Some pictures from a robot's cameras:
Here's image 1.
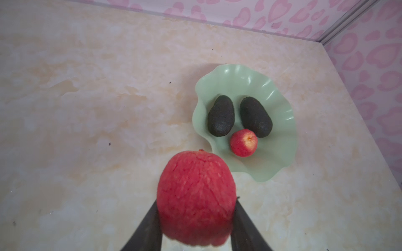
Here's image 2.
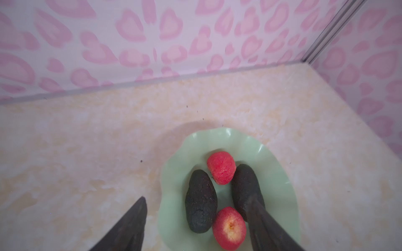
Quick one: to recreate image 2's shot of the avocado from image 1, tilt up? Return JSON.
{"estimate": "yes"}
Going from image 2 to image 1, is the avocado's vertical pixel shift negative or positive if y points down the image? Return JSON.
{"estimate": "negative"}
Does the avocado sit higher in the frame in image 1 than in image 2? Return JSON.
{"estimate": "yes"}
